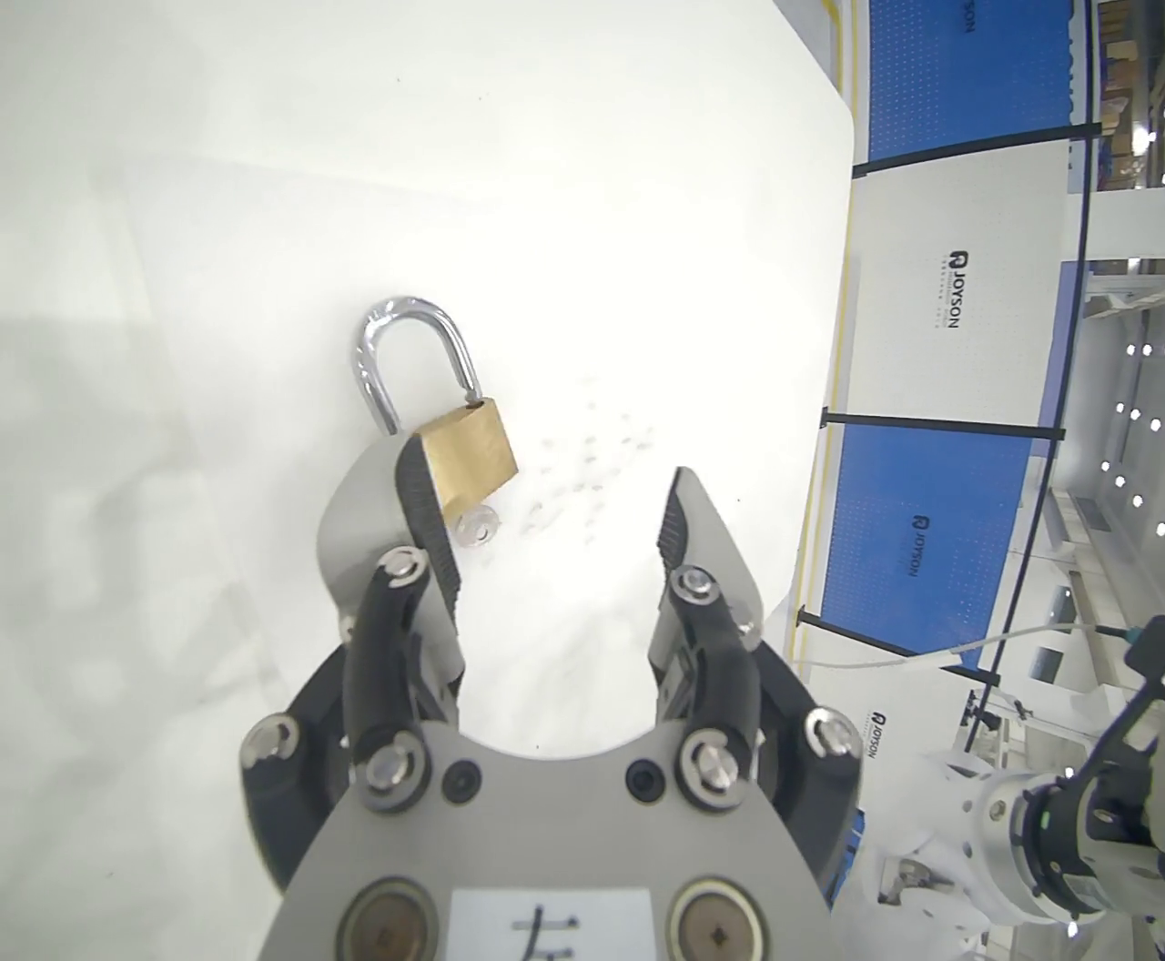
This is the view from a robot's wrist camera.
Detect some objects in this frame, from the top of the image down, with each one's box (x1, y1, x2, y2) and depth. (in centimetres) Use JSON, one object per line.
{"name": "white barrier panel", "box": [846, 141, 1068, 424], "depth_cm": 211.0}
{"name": "brass padlock", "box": [353, 298, 518, 524], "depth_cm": 15.9}
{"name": "blue barrier panel", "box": [821, 425, 1032, 652], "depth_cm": 243.4}

